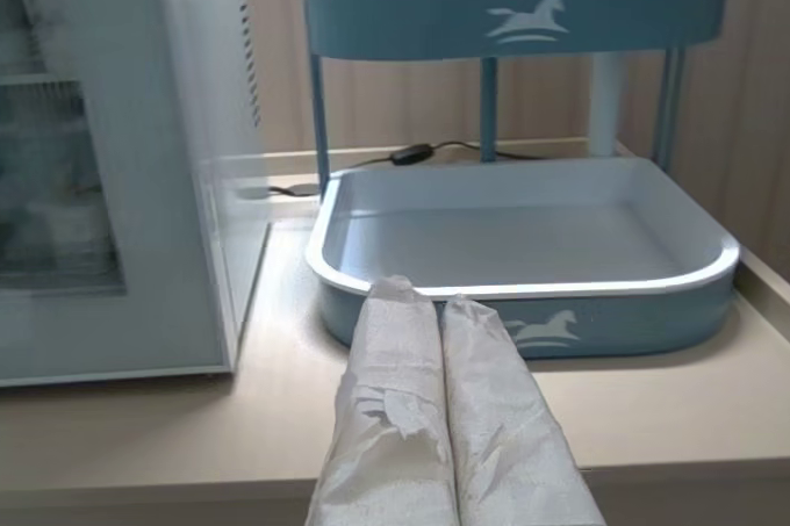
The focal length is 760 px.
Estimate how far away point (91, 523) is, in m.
0.48
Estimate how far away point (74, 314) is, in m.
0.52
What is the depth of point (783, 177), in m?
1.06
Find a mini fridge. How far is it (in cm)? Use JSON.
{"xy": [40, 143], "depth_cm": 47.4}
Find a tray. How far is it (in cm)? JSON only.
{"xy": [572, 242], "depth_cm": 75.0}
